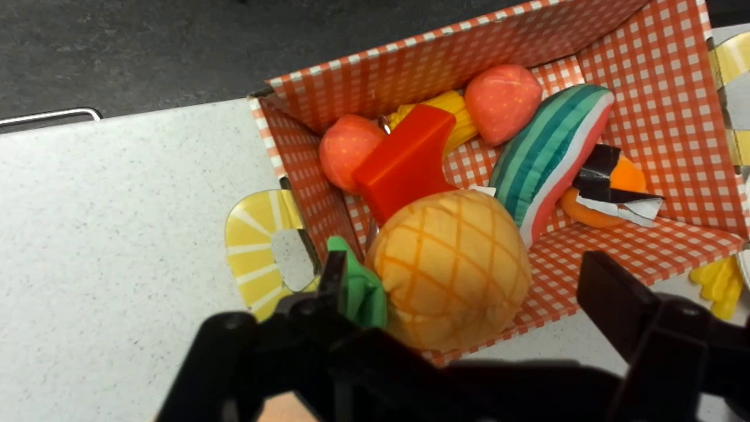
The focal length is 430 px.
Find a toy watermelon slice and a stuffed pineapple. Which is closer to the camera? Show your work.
Toy watermelon slice: at (550, 155), depth: about 28.8 cm
Stuffed pineapple: at (453, 266), depth: about 21.2 cm
Comparison: 21.2 < 28.8
Closer to the camera: stuffed pineapple
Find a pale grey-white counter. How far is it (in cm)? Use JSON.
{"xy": [128, 234], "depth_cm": 31.6}
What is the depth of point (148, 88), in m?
1.117
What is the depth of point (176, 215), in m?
0.319
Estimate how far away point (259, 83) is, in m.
1.151
